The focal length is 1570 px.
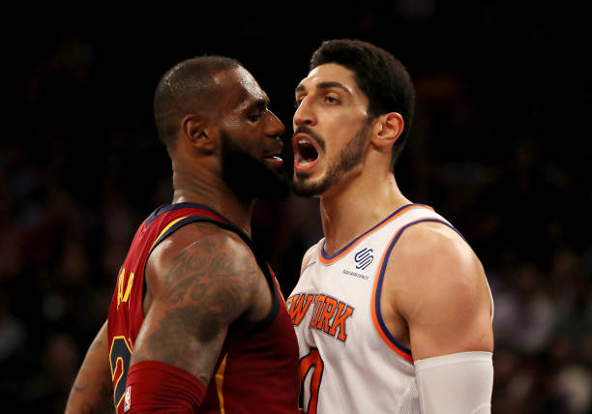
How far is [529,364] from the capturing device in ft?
39.8

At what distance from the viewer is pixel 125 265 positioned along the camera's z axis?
5430 mm

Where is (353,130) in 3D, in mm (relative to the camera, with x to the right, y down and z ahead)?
(223, -298, 6078)

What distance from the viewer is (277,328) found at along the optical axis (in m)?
4.92

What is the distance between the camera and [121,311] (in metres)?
5.29

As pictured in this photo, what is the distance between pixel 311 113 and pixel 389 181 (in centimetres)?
41

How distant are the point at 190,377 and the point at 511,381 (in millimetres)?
7877

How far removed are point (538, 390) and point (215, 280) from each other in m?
7.79

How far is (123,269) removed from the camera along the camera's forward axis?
5.46 meters

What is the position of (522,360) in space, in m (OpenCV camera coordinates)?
(1.77, 1.20, 12.22)

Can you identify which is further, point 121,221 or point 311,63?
point 121,221

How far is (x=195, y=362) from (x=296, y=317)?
1668 mm

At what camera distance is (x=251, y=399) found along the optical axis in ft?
16.1

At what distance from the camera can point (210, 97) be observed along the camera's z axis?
17.8 ft

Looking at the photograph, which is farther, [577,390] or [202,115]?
[577,390]

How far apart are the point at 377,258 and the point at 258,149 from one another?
0.58 meters

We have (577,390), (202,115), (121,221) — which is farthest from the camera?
(121,221)

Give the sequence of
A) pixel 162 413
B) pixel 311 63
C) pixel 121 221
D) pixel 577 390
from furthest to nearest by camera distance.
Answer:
pixel 121 221, pixel 577 390, pixel 311 63, pixel 162 413

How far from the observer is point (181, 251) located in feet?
15.1

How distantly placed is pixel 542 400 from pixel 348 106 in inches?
242

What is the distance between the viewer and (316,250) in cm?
659

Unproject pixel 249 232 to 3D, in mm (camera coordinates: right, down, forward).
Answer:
(-169, 93, 5660)
